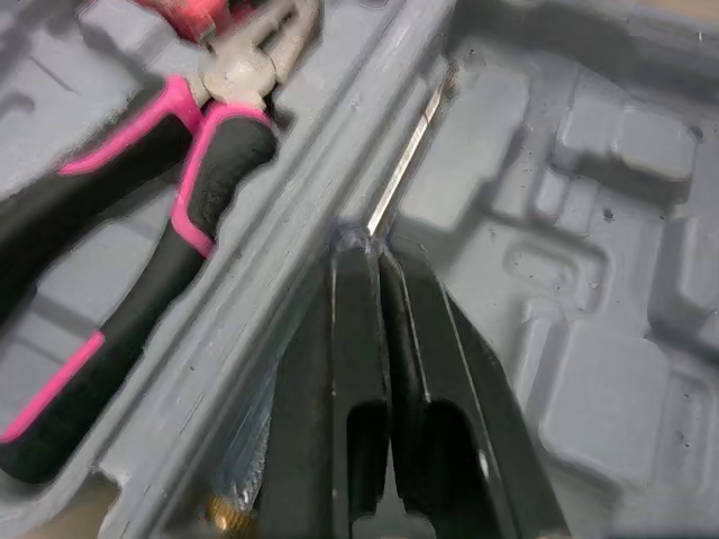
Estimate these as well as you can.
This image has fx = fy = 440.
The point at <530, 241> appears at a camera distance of 4.5 inches.
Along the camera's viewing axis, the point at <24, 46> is 5.9 inches out.
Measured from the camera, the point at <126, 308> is 4.0 inches away.
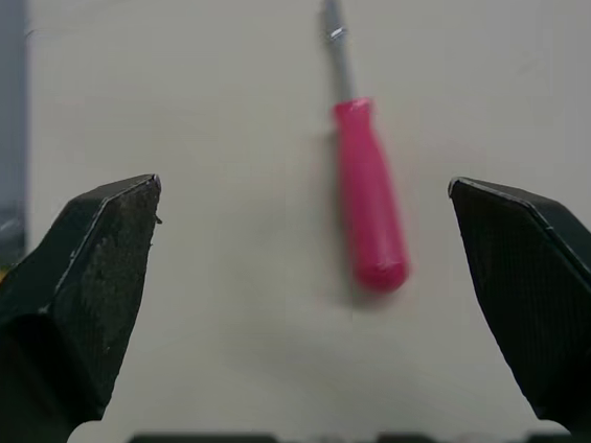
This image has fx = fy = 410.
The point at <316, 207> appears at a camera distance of 7.1 inches.
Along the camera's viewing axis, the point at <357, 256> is 6.2 inches out.
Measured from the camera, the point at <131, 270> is 3.1 inches away.
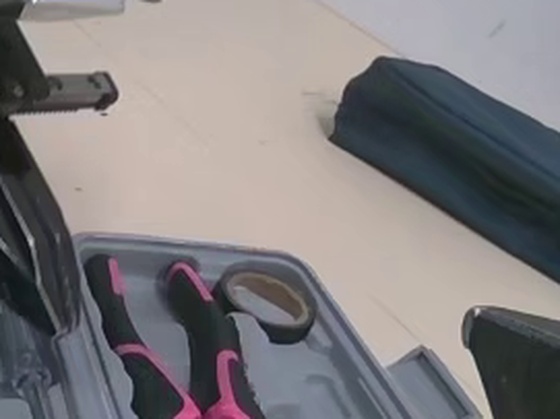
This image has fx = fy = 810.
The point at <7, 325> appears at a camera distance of 10.6 inches.
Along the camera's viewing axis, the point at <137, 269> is 13.4 inches out.
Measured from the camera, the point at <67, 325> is 9.7 inches away.
